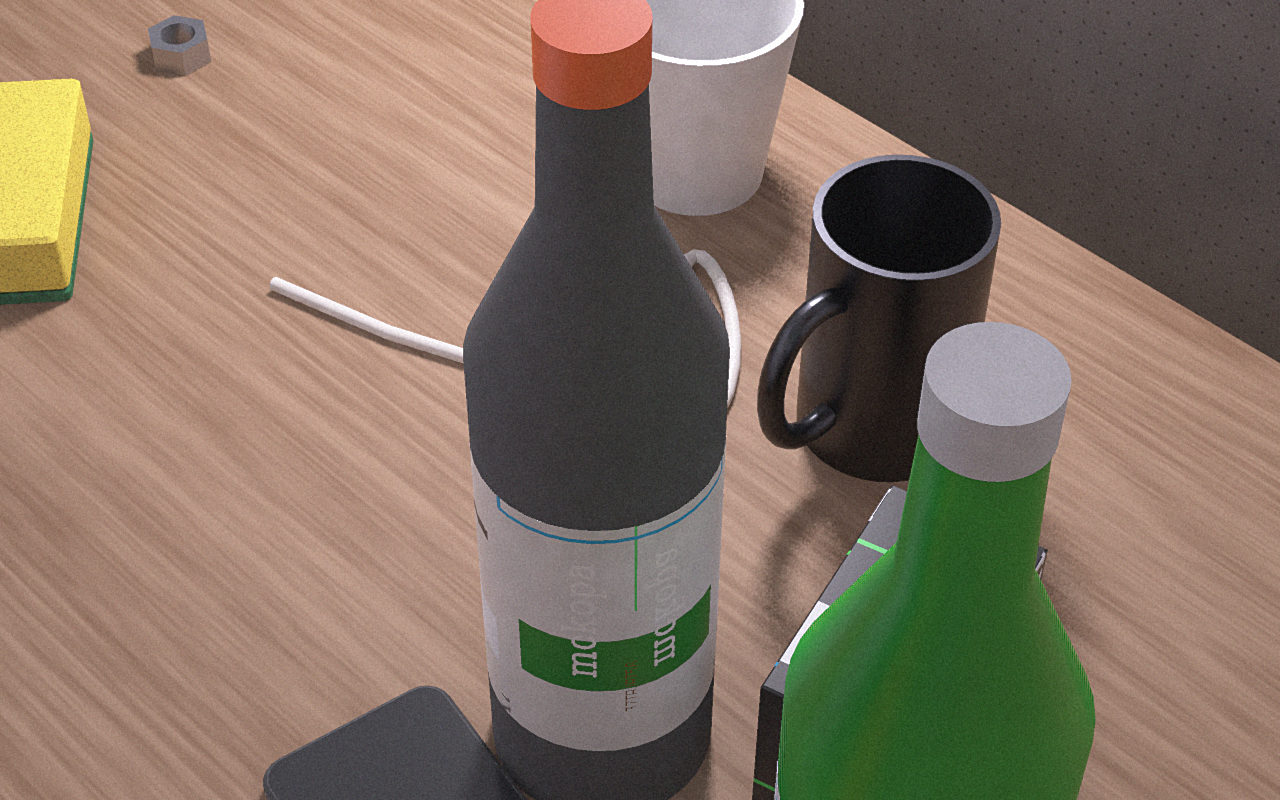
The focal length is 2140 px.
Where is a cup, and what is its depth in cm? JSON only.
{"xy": [716, 97], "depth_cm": 86.7}
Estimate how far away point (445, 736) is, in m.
0.730
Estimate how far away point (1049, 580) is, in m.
0.789
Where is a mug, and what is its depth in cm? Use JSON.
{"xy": [878, 309], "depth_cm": 75.7}
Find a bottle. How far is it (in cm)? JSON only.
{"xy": [597, 442], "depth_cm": 58.2}
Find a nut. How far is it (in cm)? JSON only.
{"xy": [179, 45], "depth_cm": 98.5}
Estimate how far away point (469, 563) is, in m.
0.793
